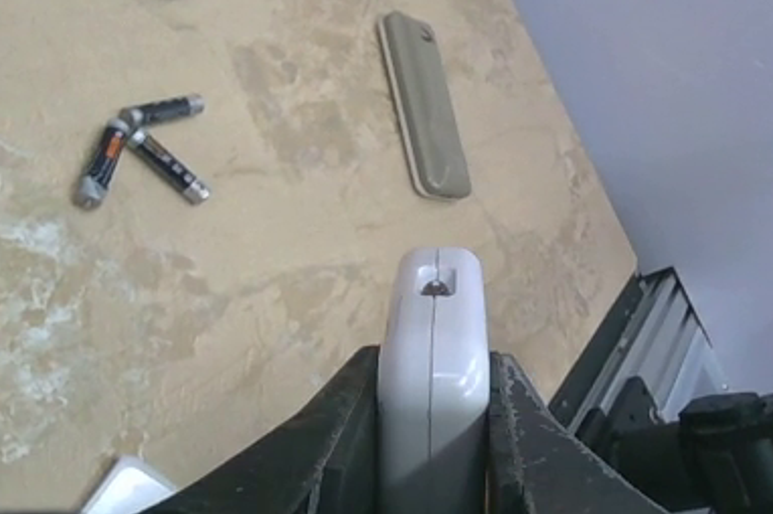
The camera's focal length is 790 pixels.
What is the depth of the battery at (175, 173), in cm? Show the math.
True size ≈ 4.2 cm
Endpoints: (133, 134), (204, 200)
Size in pixels = √((204 − 133)² + (200 − 134)²) = 97 px
Distance from the camera = focal length × true size ÷ size in pixels = 790 × 4.2 ÷ 97 = 34.2 cm
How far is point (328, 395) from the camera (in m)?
0.12
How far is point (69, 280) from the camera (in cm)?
30.5
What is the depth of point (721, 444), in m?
0.50
